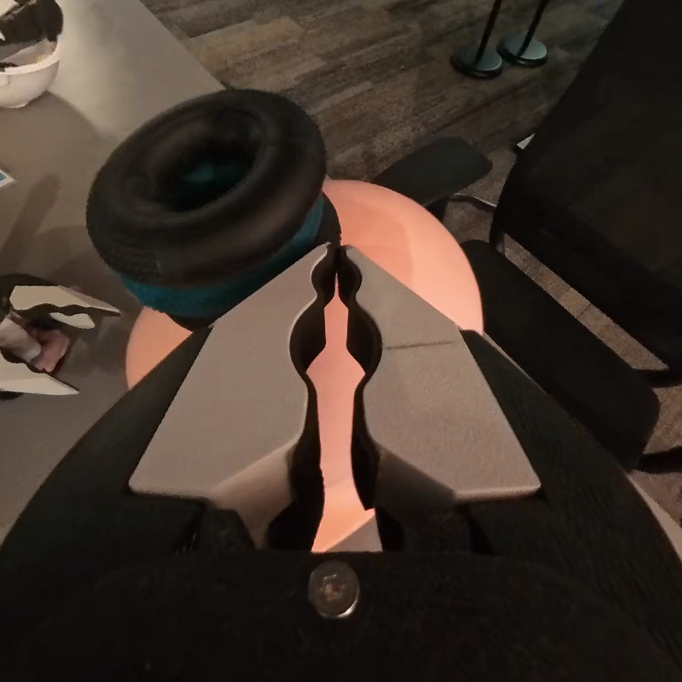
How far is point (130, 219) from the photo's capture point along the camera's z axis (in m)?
0.119

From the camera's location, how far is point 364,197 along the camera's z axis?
0.677 ft

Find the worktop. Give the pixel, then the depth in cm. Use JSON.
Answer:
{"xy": [135, 39], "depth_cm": 76.9}

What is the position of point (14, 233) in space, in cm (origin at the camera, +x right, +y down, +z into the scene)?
(-43.1, -14.8, 55.5)

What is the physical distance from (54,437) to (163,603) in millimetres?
492

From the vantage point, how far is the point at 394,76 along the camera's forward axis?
1830mm

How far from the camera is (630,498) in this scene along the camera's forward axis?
6.7cm

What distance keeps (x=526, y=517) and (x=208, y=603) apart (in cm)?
4.3

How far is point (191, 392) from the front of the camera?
0.083 m

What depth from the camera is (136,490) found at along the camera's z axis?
0.068 metres

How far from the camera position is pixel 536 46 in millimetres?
1958

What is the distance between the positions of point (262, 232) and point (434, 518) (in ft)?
0.270

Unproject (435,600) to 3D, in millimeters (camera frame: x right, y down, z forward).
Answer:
(11, 28, 53)

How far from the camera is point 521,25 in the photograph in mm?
2105
